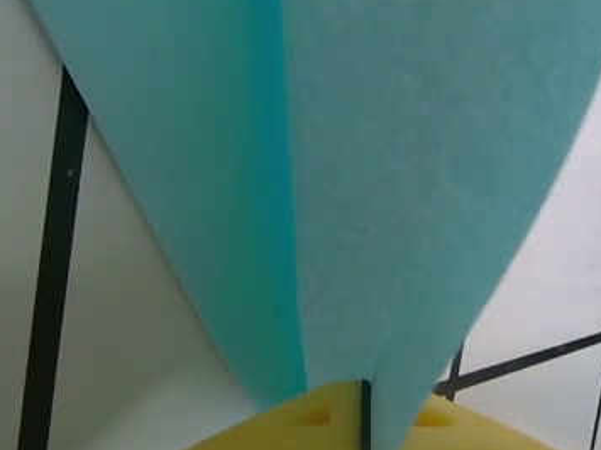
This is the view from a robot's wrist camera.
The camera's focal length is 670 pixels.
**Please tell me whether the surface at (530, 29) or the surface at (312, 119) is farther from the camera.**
the surface at (312, 119)

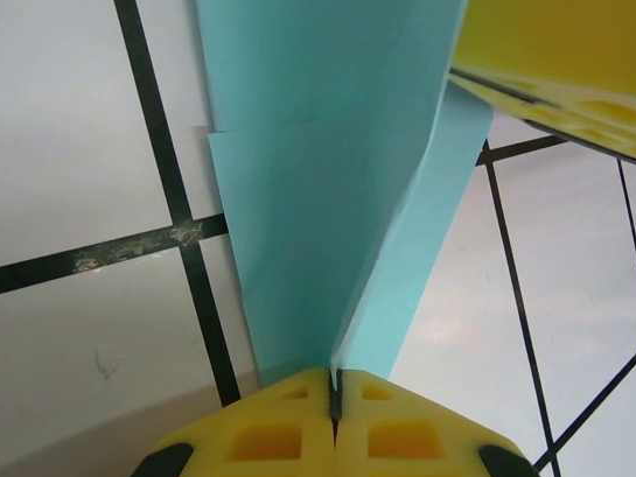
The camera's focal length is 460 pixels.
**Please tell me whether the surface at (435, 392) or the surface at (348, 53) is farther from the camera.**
the surface at (435, 392)

